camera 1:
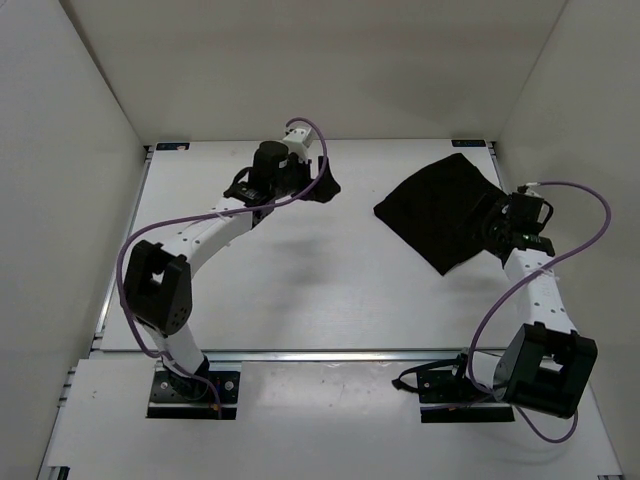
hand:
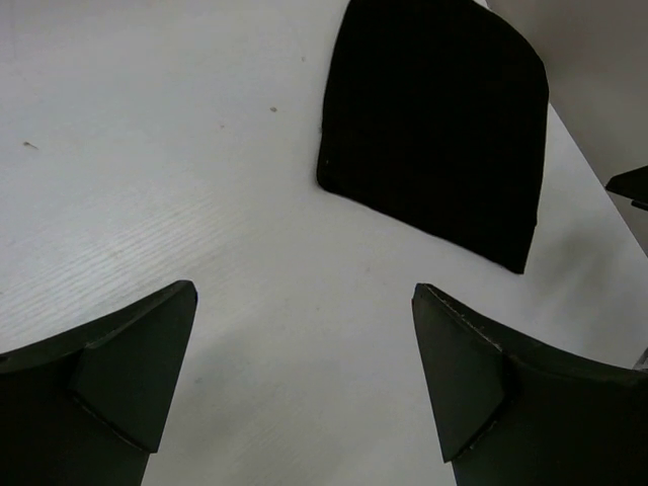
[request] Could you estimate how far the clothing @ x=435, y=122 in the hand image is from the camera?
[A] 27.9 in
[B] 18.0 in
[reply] B
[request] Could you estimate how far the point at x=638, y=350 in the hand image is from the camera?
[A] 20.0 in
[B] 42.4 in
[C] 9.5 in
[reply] A
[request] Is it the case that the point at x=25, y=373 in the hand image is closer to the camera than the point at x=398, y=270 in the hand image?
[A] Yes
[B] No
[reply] A
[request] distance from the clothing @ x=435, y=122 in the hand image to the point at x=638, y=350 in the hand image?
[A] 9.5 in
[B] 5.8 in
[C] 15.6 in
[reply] C
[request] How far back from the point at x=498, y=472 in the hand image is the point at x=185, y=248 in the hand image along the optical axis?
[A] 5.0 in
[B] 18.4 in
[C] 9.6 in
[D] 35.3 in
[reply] C
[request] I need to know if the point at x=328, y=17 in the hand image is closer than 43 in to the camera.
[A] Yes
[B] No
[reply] A
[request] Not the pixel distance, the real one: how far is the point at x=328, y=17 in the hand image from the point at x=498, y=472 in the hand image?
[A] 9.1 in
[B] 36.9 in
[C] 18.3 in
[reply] C
